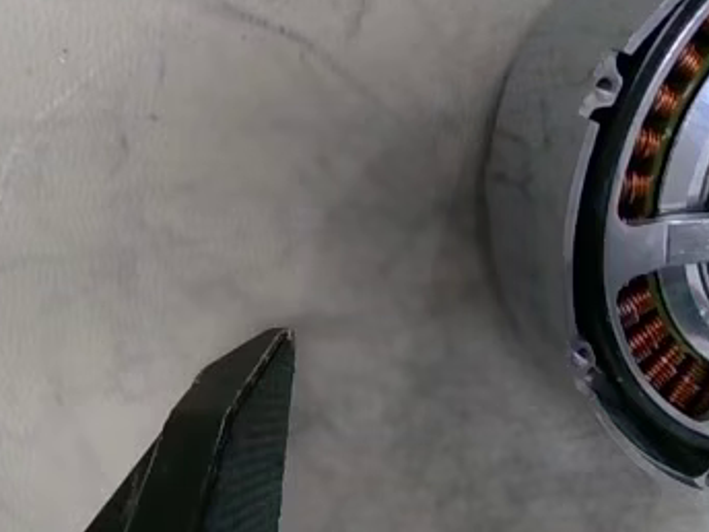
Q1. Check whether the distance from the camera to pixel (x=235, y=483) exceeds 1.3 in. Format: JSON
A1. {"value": true}

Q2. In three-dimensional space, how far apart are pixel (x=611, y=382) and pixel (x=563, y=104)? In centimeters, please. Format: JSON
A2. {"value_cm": 3.3}

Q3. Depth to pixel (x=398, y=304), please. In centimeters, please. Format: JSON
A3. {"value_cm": 10.4}

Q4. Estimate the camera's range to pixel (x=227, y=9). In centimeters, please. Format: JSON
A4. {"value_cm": 8.7}

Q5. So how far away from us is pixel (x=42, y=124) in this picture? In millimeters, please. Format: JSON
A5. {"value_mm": 88}

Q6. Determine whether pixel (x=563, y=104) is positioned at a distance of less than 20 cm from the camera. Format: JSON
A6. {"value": true}

